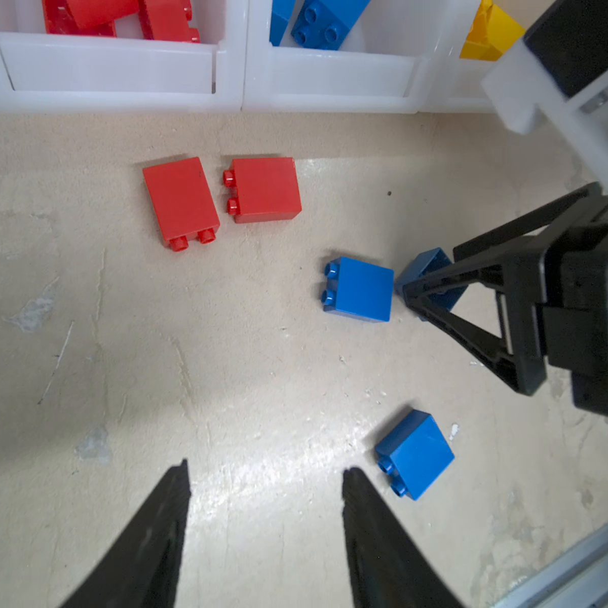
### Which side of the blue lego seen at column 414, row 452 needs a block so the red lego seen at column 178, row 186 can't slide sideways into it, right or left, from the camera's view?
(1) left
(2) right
1

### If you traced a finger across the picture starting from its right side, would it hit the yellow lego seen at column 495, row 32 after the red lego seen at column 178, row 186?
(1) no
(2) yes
1

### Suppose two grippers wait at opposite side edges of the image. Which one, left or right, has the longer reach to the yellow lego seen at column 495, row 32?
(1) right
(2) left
2

